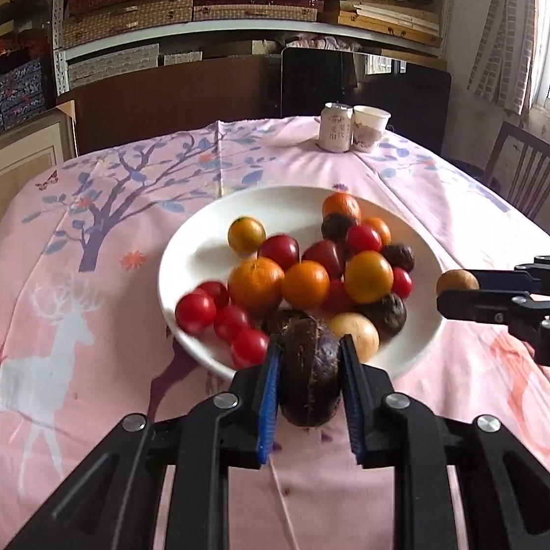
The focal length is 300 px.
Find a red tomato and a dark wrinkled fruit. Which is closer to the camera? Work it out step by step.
Red tomato: pixel (195, 309), depth ≈ 19.6 cm
Dark wrinkled fruit: pixel (309, 393), depth ≈ 9.5 cm
Depths: 9.5 < 19.6
Closer to the camera: dark wrinkled fruit
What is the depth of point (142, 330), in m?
0.227
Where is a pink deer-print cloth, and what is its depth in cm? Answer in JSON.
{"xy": [62, 344], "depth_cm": 19.7}
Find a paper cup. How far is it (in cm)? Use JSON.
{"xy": [369, 121], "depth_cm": 52.1}
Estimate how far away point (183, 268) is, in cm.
25.6
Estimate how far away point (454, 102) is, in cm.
138.7
